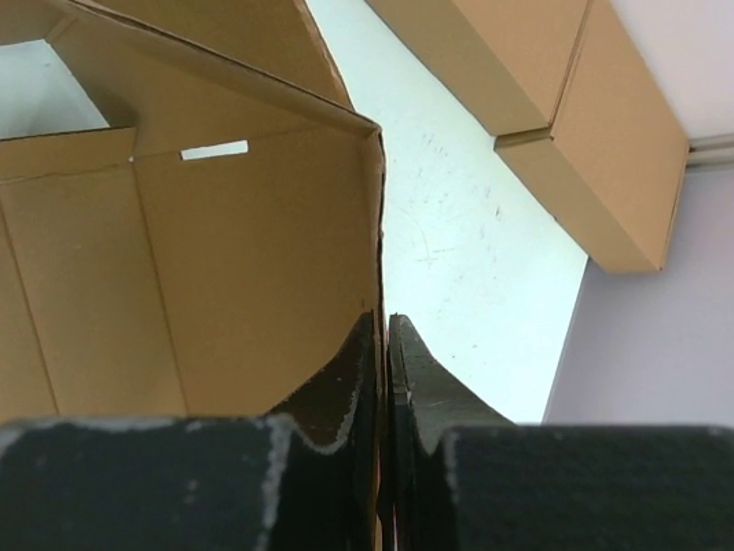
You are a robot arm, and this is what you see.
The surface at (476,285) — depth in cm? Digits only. 48.8
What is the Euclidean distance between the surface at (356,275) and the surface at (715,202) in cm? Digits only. 62.2
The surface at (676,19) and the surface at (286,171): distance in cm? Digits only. 52.6
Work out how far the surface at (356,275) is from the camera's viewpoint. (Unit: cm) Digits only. 15.6
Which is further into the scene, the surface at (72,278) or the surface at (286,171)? surface at (72,278)
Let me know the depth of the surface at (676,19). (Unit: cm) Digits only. 50.9
